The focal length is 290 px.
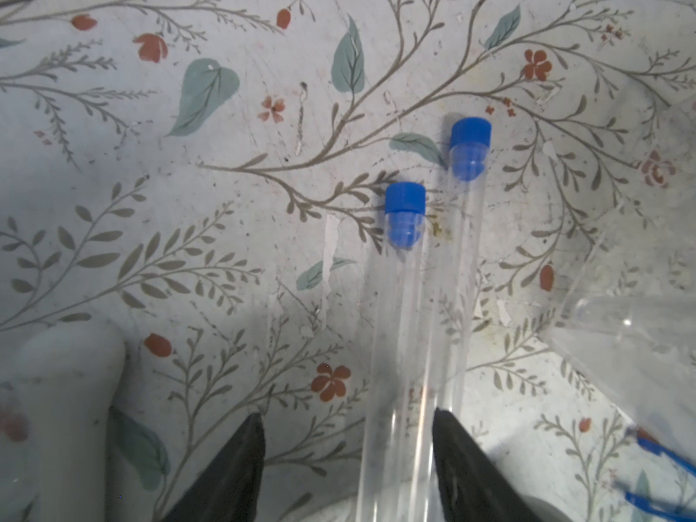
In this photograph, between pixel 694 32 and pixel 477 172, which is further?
pixel 694 32

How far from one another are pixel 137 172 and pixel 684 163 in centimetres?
24.6

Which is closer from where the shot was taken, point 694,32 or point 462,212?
point 462,212

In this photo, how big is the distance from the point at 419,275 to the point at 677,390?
0.427 feet

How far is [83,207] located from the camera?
104mm

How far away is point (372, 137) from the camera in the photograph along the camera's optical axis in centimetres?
12.3

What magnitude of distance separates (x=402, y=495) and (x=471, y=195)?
0.115 meters

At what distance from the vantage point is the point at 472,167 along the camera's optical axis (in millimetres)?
117

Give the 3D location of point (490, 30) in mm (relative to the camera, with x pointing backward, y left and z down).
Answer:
(-136, -66, -100)

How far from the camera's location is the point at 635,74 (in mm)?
147

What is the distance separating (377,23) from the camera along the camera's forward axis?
0.419 feet

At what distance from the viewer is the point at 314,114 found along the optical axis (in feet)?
0.393

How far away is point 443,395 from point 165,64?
162 mm

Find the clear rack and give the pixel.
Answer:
(675,279)

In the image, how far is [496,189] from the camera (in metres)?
0.129

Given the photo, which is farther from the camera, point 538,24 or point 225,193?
point 538,24

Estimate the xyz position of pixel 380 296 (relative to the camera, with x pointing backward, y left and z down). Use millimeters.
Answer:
(-117, -13, 13)

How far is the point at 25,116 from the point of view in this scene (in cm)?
10.4
